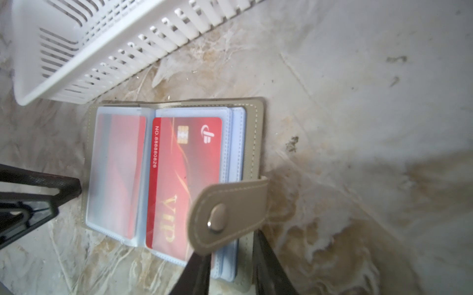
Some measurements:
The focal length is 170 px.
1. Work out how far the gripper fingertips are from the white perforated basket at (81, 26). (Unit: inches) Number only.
9.7
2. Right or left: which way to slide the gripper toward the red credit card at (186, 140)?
left
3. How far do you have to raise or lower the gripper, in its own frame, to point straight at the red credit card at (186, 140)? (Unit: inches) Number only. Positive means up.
1.7
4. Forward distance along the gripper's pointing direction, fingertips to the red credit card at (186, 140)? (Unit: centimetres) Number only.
3.6
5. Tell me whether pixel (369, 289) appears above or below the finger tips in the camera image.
below
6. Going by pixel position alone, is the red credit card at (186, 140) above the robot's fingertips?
yes
